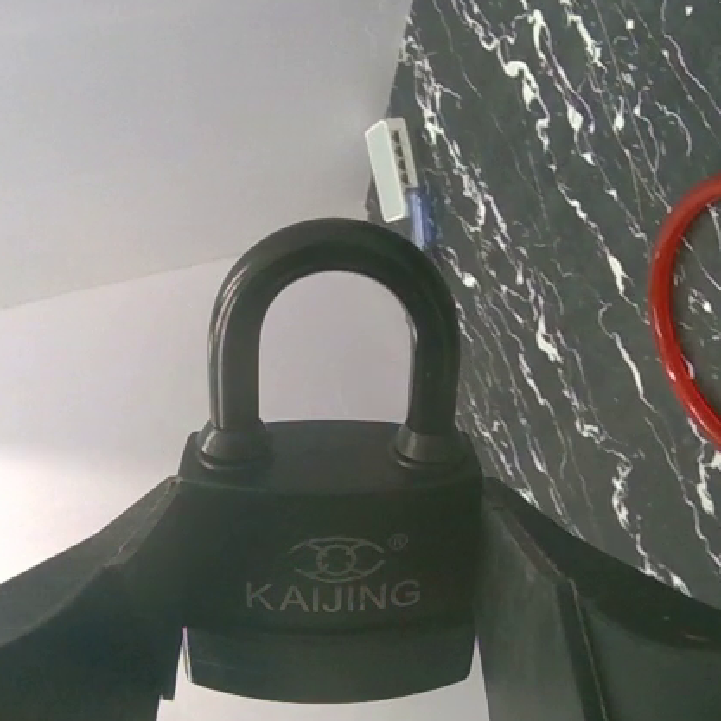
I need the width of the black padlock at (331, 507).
~2.1 inches.
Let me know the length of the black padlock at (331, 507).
~3.5 inches.
